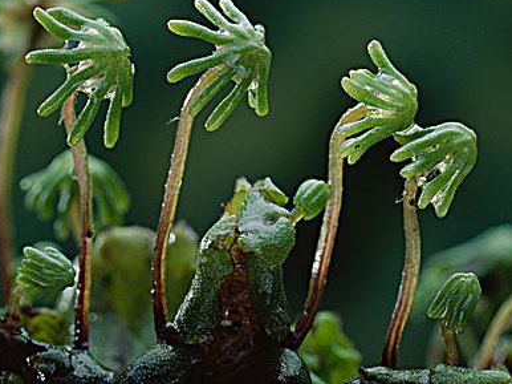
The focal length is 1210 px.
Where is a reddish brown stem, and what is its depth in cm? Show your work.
Position in the image: (174, 202)
Opposite edges: (158, 338), (206, 72)
Size in pixels = √((206 − 158)² + (338 − 72)²) = 270 px
Physical size ≈ 1.9 cm
Depth = focal length × physical size ÷ size in pixels = 1210 × 1.9 ÷ 270 = 8.5 cm
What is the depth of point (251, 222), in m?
0.083
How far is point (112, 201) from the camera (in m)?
0.125
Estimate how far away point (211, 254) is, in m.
0.084
